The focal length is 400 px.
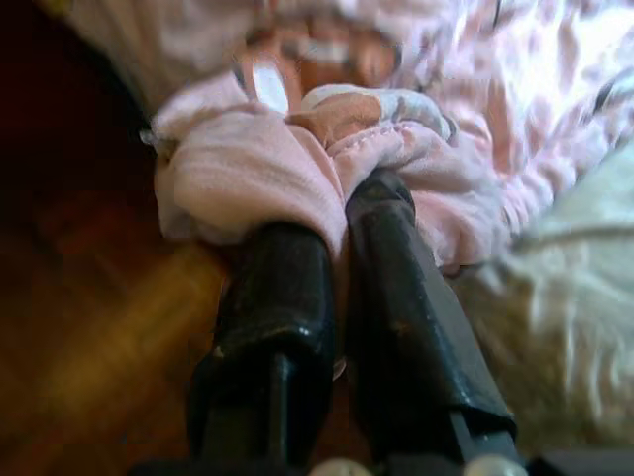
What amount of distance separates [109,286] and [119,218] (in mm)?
147

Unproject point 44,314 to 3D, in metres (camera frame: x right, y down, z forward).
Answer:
(-0.566, 0.172, 0.812)

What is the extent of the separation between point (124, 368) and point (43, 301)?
0.220 meters

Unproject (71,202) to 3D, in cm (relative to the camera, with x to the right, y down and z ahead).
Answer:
(-54.2, -6.2, 86.7)

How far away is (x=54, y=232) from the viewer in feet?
2.775

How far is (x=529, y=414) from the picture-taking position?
389mm

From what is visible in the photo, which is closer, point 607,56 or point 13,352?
point 607,56

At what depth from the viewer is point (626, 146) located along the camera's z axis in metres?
0.431

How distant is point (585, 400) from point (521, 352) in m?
0.069

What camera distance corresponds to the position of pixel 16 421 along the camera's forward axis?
0.785 m

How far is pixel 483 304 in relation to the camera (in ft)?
1.220

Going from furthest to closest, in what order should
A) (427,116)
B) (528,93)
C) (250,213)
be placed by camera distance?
(528,93) → (427,116) → (250,213)

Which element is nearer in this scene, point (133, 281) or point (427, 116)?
point (427, 116)

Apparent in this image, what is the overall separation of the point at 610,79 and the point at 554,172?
0.491 ft

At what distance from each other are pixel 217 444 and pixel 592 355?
0.397 metres

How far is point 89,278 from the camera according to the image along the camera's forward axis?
829 millimetres

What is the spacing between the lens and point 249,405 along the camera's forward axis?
0.234ft

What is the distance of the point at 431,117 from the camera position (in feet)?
0.394

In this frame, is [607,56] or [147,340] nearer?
[607,56]

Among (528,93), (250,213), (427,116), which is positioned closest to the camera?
(250,213)

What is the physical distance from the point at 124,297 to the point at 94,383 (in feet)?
0.587

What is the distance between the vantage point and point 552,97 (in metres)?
0.426

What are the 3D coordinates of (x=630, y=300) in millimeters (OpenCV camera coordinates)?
(288, 64, 366)
